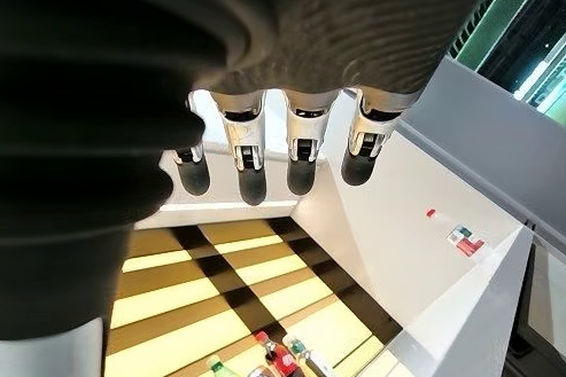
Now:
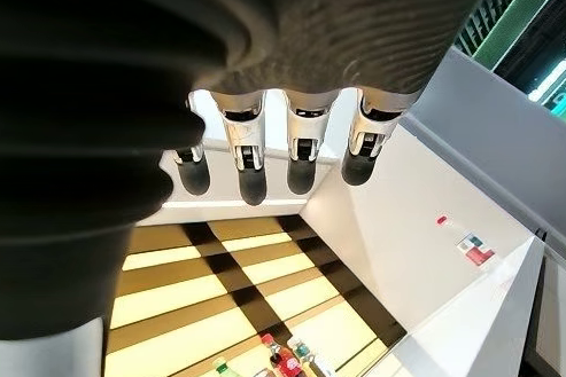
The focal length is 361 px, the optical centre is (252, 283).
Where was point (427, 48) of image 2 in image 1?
on the gripper
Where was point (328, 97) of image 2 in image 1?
on the gripper
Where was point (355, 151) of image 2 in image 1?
on the gripper
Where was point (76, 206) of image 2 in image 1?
on the gripper
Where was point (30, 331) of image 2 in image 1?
on the gripper
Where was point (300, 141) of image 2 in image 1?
on the gripper
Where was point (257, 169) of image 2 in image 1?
on the gripper
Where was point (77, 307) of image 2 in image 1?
on the gripper
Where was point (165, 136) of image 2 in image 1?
on the gripper
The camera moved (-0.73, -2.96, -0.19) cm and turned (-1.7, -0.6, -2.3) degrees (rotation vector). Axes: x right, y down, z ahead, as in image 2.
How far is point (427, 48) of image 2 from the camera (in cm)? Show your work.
In image 1: it moves with the camera, so can't triangulate
Depth by eye ≈ 8.2 cm
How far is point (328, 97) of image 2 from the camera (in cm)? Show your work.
In image 1: it moves with the camera, so can't triangulate
Depth by eye ≈ 11.9 cm
